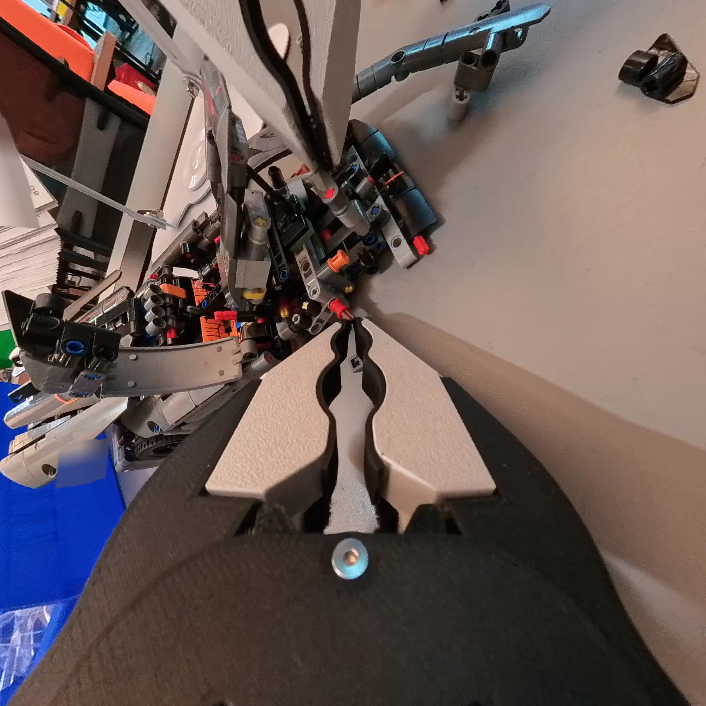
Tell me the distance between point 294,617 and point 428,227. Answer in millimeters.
Somewhere around 142 millimeters.

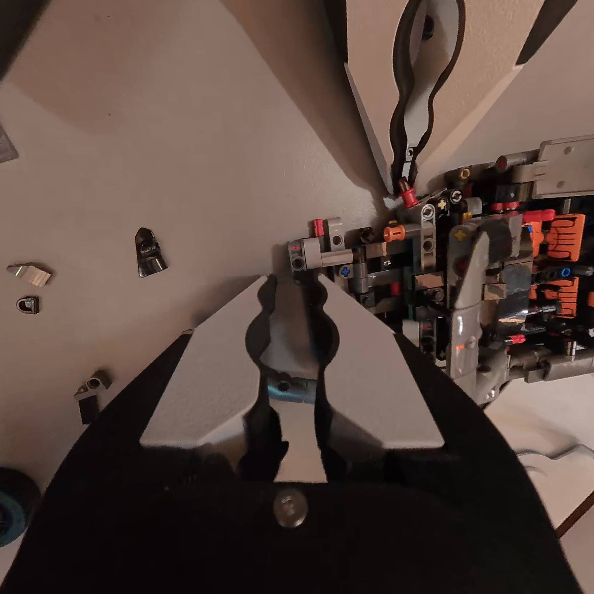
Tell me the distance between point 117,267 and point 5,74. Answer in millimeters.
Somewhere around 86 millimeters.

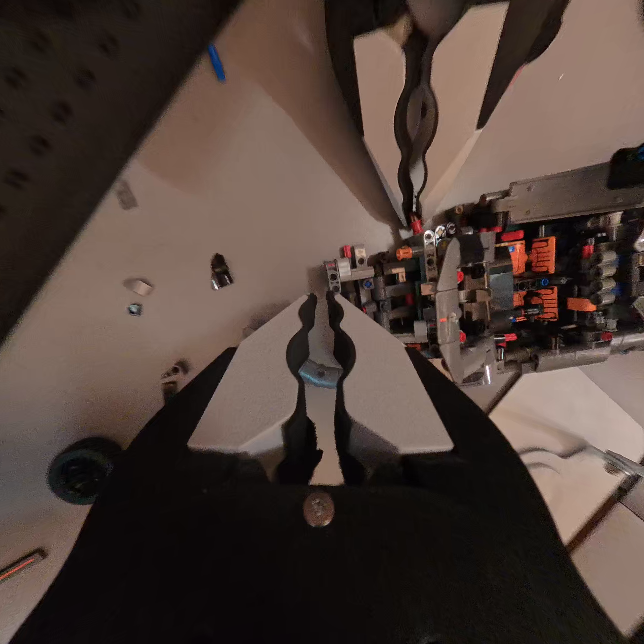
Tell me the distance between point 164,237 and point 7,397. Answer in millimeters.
Somewhere around 150 millimeters.

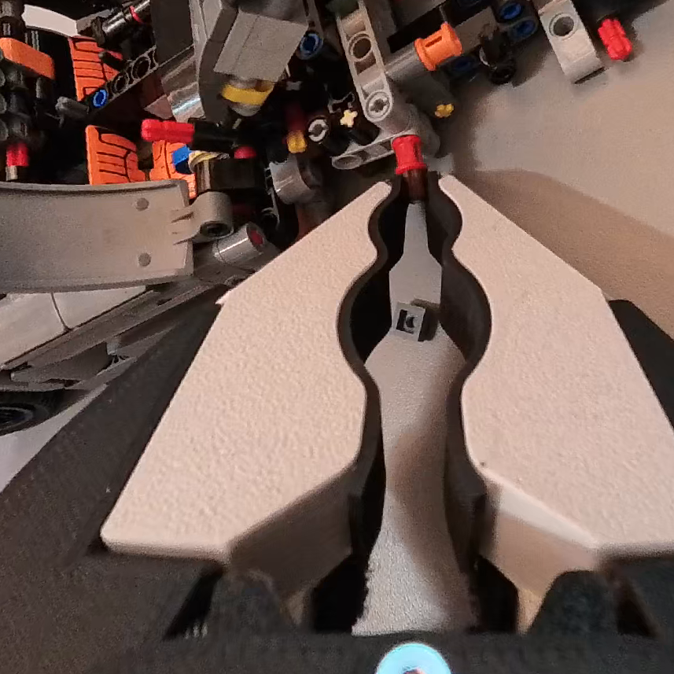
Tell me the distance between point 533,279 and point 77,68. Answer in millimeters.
Somewhere around 141 millimeters.

